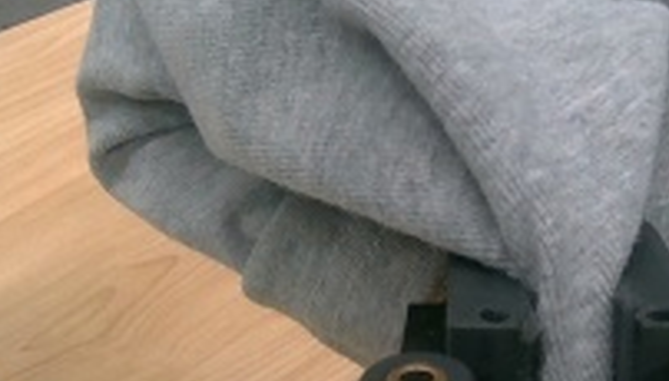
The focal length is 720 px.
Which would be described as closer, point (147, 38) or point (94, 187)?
point (147, 38)

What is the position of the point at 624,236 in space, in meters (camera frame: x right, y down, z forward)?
(0.037, 0.006, 0.087)

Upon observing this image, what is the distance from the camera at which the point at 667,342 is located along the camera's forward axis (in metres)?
0.071

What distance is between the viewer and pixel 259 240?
0.128 meters

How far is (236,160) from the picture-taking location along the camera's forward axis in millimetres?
102

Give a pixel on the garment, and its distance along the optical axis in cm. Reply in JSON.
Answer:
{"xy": [567, 197], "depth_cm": 8.6}

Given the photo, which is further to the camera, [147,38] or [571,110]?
[147,38]

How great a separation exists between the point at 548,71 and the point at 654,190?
0.123ft

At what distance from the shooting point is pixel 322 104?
95mm

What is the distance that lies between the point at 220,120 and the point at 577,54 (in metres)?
0.051

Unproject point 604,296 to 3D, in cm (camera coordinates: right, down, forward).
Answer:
(3.3, 1.3, 8.4)

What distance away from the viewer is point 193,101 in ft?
0.343

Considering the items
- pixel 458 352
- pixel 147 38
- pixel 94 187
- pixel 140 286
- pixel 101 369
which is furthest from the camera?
pixel 94 187

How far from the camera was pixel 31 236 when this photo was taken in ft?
1.047

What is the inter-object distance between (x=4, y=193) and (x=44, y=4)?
1266mm

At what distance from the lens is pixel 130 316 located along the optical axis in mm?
288

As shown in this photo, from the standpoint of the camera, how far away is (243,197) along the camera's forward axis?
0.129 meters

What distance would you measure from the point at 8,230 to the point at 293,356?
13.5 centimetres
